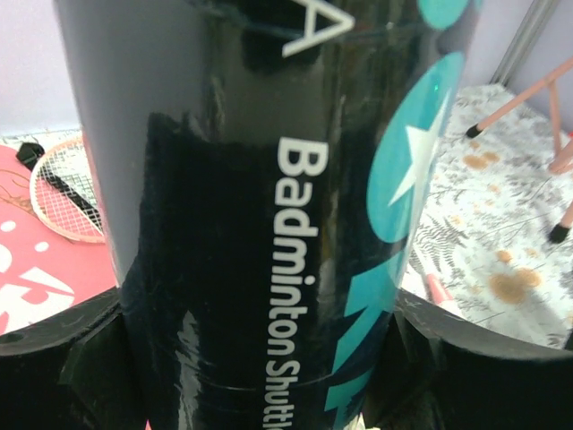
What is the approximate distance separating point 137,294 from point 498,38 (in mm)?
981

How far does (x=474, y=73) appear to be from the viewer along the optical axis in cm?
88.1

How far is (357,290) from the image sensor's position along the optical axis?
67mm

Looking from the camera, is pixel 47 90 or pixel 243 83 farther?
pixel 47 90

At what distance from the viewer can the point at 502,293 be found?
1.644ft

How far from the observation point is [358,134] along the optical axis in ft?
0.170

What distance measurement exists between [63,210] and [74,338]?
0.496 m

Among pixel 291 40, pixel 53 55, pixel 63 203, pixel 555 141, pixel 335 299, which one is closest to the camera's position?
pixel 291 40

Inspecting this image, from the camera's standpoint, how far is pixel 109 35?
0.048 meters

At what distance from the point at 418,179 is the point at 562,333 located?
0.531 metres

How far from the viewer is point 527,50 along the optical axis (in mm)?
854

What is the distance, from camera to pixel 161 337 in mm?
73

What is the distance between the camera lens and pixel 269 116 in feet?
0.159

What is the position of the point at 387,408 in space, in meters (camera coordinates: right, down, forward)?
(0.026, 0.051, 0.102)

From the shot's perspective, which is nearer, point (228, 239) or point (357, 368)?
point (228, 239)

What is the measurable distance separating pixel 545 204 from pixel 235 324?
0.704 metres

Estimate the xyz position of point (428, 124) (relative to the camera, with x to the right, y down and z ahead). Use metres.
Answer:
(0.021, -0.013, 0.057)

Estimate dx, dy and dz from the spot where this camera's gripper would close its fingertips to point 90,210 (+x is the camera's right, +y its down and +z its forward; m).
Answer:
(-0.257, -0.027, 0.361)

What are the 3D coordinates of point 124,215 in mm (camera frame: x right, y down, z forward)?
(-27, 0, 62)

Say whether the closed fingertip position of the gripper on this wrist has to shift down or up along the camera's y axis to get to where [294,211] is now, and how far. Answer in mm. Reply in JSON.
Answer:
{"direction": "up", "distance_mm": 21}

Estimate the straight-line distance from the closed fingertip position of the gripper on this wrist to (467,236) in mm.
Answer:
495

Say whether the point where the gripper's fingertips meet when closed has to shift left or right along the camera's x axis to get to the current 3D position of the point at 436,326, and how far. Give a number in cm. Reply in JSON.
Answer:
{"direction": "right", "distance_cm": 4.2}

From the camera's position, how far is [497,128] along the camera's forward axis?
0.771 meters

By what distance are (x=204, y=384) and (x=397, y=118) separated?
5.8cm

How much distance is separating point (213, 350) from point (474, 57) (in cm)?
96.3

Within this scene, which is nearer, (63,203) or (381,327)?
(381,327)

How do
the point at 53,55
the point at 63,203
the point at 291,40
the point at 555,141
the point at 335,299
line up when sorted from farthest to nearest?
the point at 555,141, the point at 53,55, the point at 63,203, the point at 335,299, the point at 291,40
